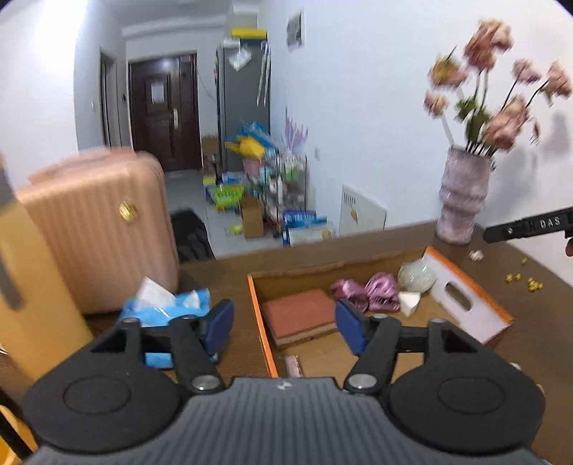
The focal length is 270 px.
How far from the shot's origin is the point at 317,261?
1.775 feet

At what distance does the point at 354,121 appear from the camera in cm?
134.0

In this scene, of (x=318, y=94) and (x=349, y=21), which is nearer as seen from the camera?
(x=349, y=21)

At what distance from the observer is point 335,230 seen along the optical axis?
5.677 ft

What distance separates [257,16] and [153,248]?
3.599m

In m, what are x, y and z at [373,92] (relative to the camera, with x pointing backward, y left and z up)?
(-1.125, -0.433, 0.720)

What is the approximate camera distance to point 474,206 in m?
0.534

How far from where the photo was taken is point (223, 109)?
2563 mm

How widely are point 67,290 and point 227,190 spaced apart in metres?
2.498

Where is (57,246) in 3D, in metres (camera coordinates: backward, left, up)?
(-0.285, 0.333, -0.011)

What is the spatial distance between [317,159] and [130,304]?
1714 mm

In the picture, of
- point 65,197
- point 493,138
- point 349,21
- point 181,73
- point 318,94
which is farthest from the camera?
point 181,73

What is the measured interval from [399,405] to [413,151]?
113.8cm

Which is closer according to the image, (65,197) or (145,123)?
(65,197)

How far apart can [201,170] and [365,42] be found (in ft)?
12.380

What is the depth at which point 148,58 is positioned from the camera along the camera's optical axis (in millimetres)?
3197

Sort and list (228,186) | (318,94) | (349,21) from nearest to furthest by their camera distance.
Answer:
(349,21) < (318,94) < (228,186)

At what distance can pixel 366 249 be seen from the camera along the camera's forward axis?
581 millimetres

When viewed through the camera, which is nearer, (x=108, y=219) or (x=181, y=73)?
(x=108, y=219)

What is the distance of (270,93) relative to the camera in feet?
8.491

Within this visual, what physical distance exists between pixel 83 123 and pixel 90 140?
24.4 centimetres

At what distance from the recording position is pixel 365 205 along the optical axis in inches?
53.79

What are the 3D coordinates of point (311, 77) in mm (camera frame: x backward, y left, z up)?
(-1676, -189, 1168)
